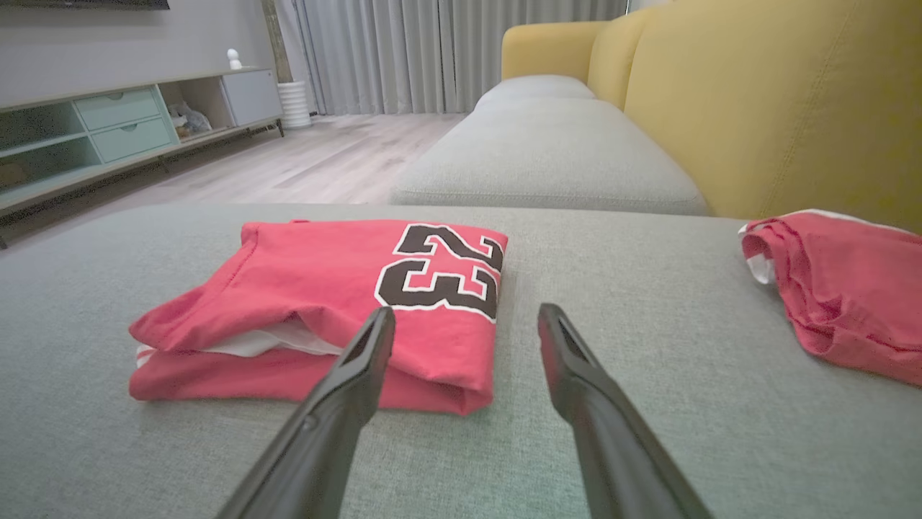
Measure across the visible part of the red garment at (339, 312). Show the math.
True size ~ 19.7 cm
Opposite edges: (162, 305), (495, 320)
Size in pixels = sqrt((495 - 162)**2 + (320 - 305)**2) = 333 px
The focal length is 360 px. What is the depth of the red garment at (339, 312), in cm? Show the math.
Depth = focal length * true size / size in pixels = 360 * 19.7 / 333 = 21.3 cm
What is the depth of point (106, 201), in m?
1.68
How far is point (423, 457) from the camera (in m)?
0.17
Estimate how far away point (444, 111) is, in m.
3.42
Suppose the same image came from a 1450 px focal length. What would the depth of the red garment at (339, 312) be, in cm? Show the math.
Depth = focal length * true size / size in pixels = 1450 * 19.7 / 333 = 85.8 cm
